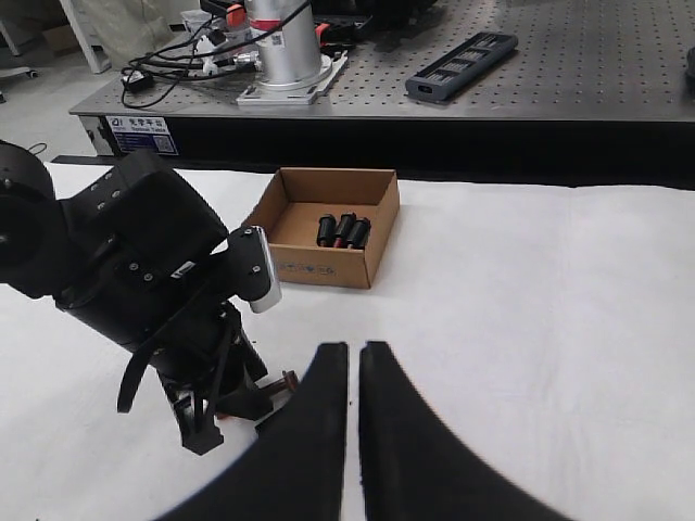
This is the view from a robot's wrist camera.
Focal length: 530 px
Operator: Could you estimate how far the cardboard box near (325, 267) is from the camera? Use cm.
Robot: 52.9 cm.
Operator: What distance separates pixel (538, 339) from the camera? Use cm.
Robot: 45.3 cm.
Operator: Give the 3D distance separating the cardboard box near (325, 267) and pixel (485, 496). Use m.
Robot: 0.466 m.
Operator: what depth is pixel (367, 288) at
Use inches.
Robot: 20.9 in.
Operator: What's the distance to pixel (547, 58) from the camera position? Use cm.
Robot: 75.7 cm.
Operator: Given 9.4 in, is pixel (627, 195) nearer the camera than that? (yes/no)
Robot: No.
